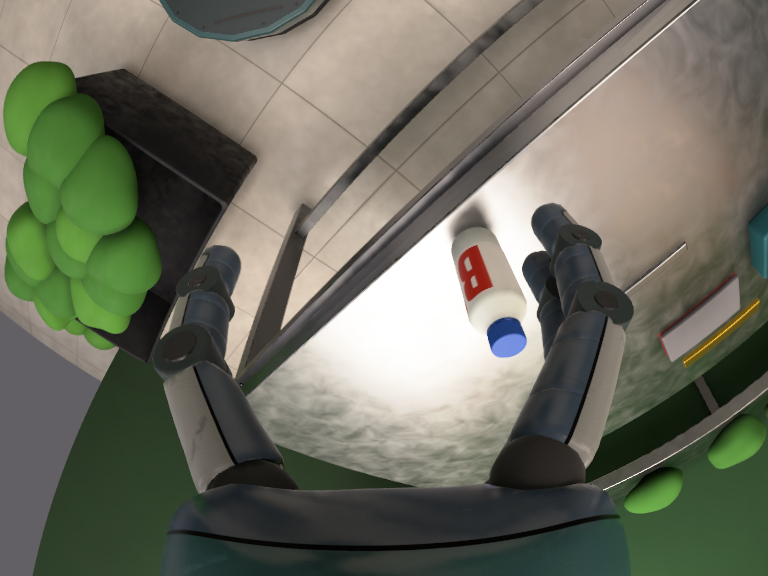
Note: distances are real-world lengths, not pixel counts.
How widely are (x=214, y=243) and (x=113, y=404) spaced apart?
3.352ft

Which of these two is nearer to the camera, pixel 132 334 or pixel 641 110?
pixel 641 110

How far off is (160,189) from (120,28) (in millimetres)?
677

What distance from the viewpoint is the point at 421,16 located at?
849 mm

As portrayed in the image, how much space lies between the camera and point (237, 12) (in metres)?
0.640

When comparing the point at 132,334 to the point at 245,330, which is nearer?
the point at 132,334

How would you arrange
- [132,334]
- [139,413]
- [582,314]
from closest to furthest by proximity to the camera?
[582,314], [132,334], [139,413]

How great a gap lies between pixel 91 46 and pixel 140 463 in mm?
1843

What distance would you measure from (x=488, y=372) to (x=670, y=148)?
0.433 m

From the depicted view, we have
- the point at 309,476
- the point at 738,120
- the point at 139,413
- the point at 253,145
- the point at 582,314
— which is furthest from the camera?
the point at 309,476

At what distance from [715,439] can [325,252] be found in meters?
1.791

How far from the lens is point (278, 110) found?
104.1cm

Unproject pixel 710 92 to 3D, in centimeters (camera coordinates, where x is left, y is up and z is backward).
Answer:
(-38.8, 23.2, -24.2)

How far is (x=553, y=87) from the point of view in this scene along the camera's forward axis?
1.046 feet

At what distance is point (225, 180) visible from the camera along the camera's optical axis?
912 millimetres

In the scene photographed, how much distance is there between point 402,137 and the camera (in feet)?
3.669

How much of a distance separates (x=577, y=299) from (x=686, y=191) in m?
0.461

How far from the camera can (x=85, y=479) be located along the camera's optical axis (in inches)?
40.61

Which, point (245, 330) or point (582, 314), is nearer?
point (582, 314)

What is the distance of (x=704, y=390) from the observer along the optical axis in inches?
45.71

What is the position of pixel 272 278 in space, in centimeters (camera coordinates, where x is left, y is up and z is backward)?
(30.8, 2.6, -94.1)

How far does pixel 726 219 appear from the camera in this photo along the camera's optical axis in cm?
35.3

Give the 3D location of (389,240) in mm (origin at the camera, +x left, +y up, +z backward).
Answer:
(-7, 62, -454)
